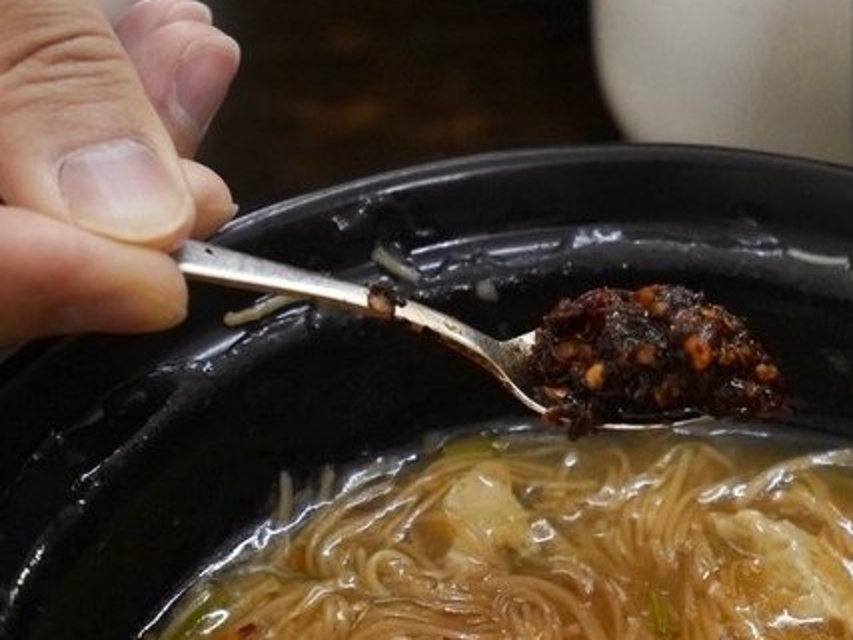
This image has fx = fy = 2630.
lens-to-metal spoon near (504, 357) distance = 39.0cm
